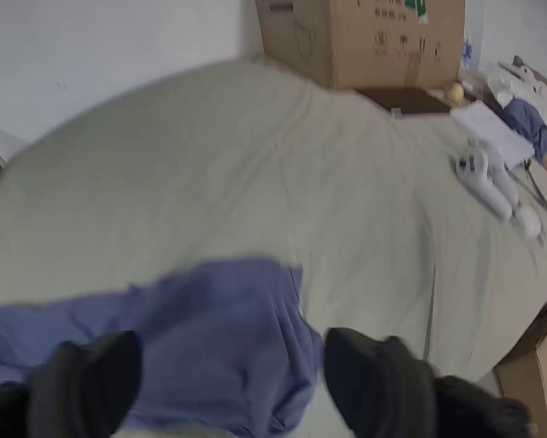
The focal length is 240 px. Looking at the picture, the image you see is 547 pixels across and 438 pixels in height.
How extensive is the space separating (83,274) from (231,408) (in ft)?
0.832

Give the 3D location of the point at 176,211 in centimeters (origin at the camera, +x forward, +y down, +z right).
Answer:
(30.4, -1.1, -13.0)

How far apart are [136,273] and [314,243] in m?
0.212

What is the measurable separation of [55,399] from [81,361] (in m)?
0.019

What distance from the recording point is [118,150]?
44.6 cm

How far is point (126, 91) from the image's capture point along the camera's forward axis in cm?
82.6

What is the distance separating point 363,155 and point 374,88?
34.4cm

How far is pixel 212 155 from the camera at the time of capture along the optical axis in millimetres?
382

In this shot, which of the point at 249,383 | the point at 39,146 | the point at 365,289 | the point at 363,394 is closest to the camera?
the point at 363,394

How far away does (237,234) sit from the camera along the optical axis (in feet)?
0.902

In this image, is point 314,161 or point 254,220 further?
point 314,161

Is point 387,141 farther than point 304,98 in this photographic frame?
No

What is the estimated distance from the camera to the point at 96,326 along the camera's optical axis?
197 mm

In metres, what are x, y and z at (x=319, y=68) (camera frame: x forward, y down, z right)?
(0.549, -0.394, 0.138)

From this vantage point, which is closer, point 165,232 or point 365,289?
point 365,289

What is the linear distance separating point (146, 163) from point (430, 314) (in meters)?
0.483

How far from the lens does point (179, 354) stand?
0.185 m

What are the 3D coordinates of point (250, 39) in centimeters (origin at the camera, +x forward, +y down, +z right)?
(87.2, -80.3, -6.4)

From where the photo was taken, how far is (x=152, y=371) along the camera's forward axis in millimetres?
173

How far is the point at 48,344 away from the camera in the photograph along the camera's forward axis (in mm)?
170

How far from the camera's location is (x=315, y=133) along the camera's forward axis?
40.4 centimetres

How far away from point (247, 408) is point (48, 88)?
1.327 metres

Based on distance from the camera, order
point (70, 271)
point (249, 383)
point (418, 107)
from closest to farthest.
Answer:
point (249, 383)
point (70, 271)
point (418, 107)
